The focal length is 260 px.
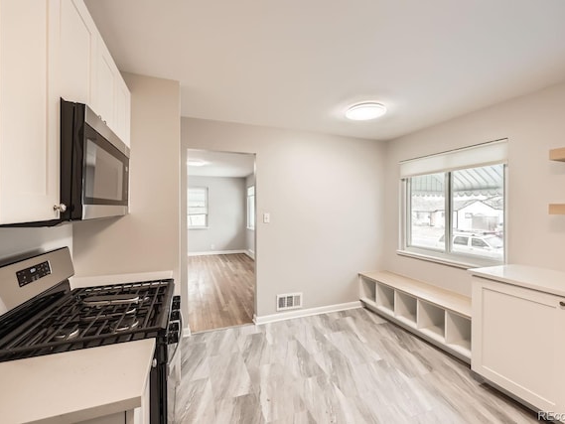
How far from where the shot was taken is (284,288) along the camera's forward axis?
127 inches

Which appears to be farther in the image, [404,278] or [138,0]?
[404,278]

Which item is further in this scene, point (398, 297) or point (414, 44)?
point (398, 297)

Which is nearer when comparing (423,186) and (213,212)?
(423,186)

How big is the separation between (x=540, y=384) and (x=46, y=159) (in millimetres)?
2866

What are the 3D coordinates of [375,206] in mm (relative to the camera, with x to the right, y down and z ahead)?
(1379, -87, 3766)

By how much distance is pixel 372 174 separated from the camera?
3731 mm

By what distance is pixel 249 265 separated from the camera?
20.7ft

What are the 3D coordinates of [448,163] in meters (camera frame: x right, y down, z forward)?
(1.89, -0.55, 2.90)

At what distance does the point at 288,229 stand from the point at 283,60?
1.96 m

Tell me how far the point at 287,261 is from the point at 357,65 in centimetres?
225

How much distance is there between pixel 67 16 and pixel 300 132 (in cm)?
259

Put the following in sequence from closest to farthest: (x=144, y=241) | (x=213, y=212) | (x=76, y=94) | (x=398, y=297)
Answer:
(x=76, y=94)
(x=144, y=241)
(x=398, y=297)
(x=213, y=212)

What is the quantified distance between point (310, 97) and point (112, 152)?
171 cm

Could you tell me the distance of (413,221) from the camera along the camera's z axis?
3.50m

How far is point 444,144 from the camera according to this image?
2930 millimetres

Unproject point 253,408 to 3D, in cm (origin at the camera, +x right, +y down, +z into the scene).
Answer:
(-20, 138, 180)

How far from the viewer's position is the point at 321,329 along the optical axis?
2.95 metres

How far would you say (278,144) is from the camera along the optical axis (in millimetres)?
3209

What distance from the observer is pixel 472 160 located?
266 cm

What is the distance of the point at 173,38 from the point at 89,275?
1683 mm

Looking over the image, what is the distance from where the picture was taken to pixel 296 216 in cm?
330

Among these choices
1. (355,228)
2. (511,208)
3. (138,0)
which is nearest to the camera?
(138,0)
